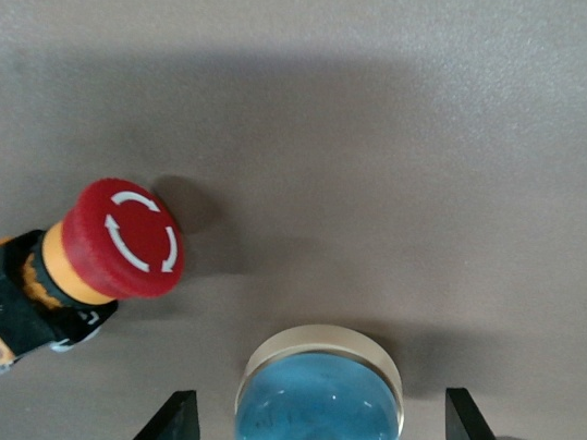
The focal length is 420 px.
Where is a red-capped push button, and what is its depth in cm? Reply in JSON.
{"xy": [122, 241], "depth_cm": 11.9}
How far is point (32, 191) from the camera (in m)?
0.143
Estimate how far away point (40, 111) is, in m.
0.134
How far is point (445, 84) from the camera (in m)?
0.129
